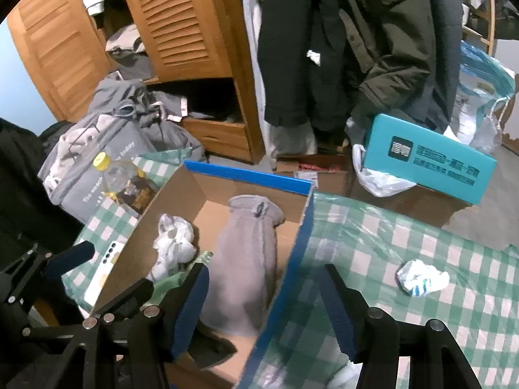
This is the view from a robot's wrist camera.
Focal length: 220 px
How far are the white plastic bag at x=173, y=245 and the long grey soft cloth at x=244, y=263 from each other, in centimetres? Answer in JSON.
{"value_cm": 11.7}
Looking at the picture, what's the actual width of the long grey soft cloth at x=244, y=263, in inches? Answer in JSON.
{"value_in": 3.6}
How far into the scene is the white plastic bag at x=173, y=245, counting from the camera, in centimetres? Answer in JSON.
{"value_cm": 32.7}
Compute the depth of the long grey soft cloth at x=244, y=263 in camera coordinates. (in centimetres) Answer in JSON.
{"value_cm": 30.5}
